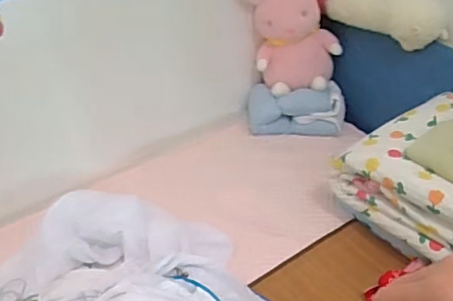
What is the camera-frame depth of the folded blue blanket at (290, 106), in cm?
154.5
